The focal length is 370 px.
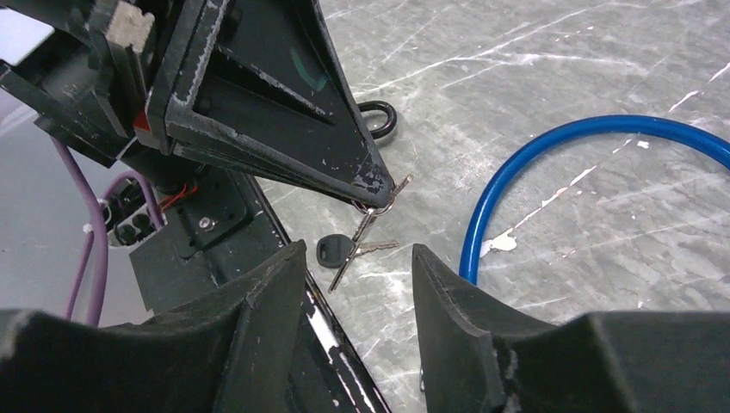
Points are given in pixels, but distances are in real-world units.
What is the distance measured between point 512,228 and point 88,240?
387mm

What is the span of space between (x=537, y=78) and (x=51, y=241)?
0.496 meters

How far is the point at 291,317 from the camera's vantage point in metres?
0.122

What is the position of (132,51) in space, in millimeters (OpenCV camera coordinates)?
(-51, -33, 79)

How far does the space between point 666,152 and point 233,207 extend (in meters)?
0.339

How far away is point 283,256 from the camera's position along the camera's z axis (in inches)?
4.89

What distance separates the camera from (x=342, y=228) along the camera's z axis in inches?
11.84

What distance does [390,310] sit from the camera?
26.2cm

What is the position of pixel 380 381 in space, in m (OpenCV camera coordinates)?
(0.006, 0.115, 0.243)

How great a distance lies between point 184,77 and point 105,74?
0.058ft

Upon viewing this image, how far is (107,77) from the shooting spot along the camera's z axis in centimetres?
9.0

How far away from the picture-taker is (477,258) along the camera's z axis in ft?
0.812

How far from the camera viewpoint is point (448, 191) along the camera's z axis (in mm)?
291

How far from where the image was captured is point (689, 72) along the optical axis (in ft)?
0.936

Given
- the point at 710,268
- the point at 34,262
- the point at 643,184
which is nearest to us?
the point at 710,268

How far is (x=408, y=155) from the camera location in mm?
316

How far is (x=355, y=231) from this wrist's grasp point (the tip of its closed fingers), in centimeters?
14.8

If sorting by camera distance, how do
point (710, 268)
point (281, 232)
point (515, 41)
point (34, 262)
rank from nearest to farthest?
point (710, 268) → point (281, 232) → point (515, 41) → point (34, 262)

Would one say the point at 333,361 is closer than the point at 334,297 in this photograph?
Yes

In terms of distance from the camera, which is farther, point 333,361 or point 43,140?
point 43,140

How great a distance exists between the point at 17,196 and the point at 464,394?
1.838 feet

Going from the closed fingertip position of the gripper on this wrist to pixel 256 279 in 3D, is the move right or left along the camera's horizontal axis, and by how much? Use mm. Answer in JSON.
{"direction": "left", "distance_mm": 26}

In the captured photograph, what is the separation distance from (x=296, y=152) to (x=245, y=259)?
210 mm

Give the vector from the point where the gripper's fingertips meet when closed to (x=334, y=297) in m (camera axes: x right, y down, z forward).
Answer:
(-0.022, 0.050, 0.127)

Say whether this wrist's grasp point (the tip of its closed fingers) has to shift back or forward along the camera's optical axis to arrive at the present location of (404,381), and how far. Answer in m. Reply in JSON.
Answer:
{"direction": "forward", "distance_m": 0.090}

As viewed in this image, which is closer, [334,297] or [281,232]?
[334,297]

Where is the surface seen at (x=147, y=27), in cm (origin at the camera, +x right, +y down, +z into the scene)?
(-4.7, -3.7, 7.8)
